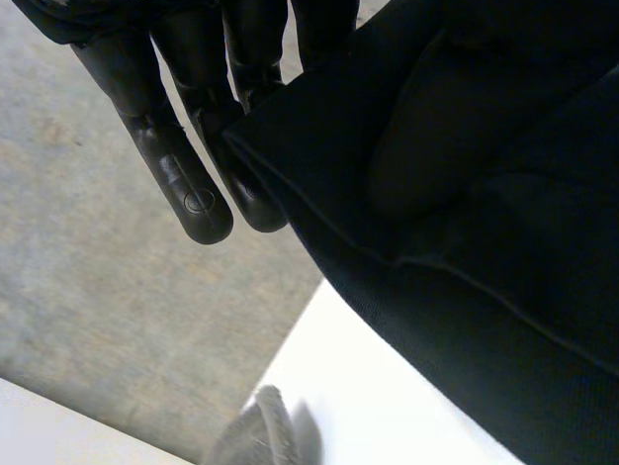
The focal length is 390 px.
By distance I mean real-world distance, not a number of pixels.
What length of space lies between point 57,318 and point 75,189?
0.582 feet

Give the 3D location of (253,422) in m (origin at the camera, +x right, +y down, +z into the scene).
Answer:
(-0.042, 0.145, 0.293)

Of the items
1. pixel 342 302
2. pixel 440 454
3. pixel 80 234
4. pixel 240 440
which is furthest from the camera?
pixel 80 234

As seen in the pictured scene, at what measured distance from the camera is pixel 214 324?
0.556 meters

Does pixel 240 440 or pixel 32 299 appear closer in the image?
pixel 240 440

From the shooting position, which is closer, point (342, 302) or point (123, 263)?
point (342, 302)

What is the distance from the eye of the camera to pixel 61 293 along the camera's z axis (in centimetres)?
52.0

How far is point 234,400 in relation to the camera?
1.883ft

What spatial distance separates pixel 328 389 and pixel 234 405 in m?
0.285

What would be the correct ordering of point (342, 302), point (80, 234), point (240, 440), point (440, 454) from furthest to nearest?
point (80, 234), point (342, 302), point (240, 440), point (440, 454)

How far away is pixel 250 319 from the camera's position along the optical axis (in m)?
0.562

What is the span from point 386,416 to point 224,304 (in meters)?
0.349

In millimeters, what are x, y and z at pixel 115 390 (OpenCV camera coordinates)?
(-276, 225, 546)

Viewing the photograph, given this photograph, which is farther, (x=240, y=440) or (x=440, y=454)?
(x=240, y=440)

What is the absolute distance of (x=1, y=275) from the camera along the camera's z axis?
1.660ft

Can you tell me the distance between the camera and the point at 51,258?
51.3 centimetres

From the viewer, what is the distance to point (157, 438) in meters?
0.561

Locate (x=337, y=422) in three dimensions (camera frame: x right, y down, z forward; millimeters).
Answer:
(22, 149, 301)

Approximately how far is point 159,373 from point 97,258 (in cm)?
18.4

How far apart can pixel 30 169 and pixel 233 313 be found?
0.325m

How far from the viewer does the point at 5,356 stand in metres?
0.518

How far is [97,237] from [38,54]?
0.238m

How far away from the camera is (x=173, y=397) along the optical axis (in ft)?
1.837
